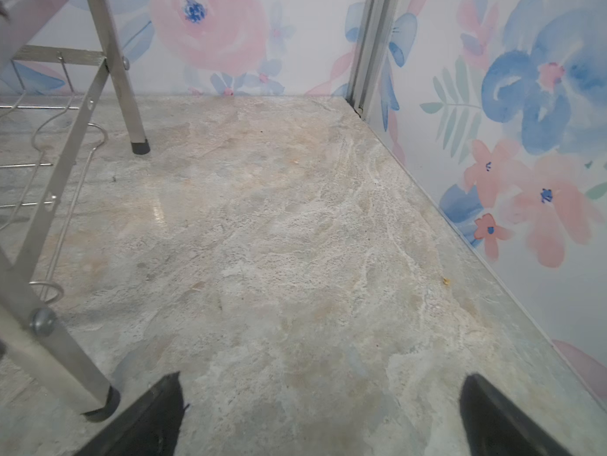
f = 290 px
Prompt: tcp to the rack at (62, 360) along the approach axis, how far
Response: 2.2 centimeters

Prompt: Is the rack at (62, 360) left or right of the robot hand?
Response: left

